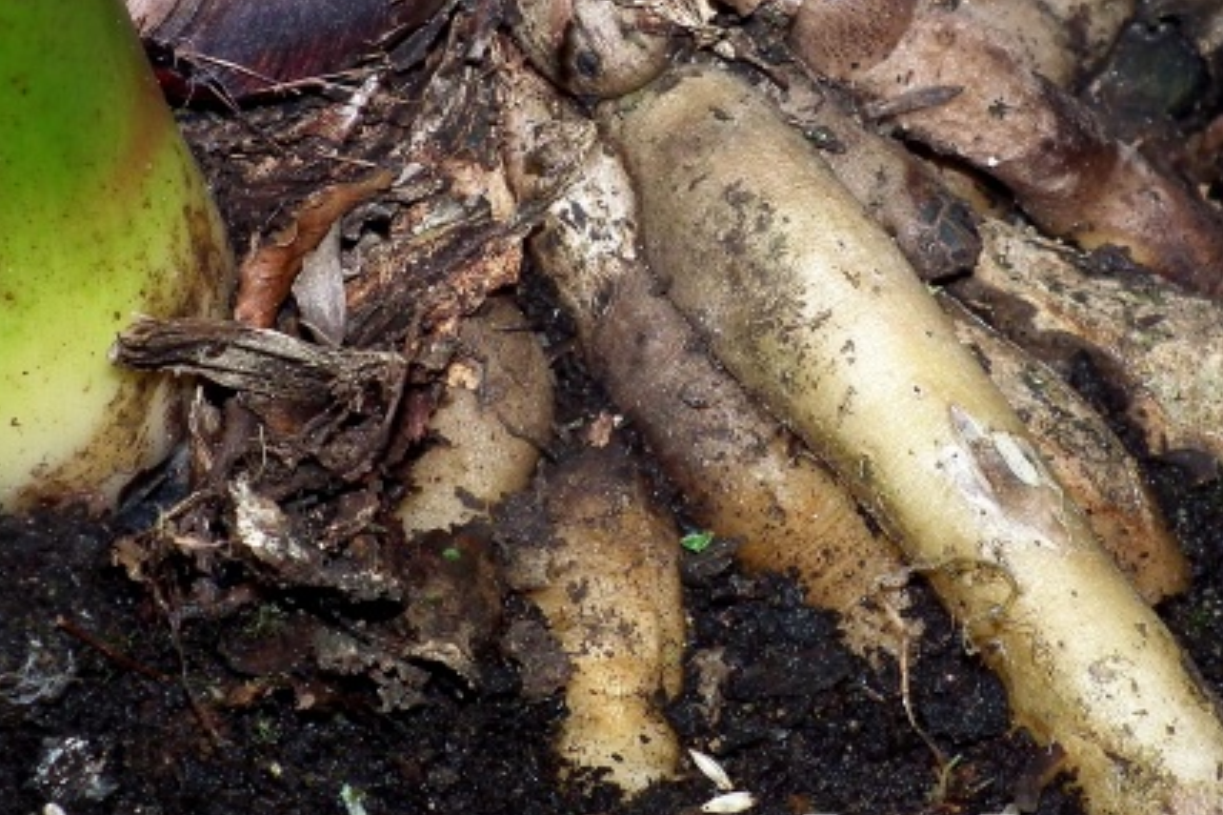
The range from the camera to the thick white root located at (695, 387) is 203 millimeters.
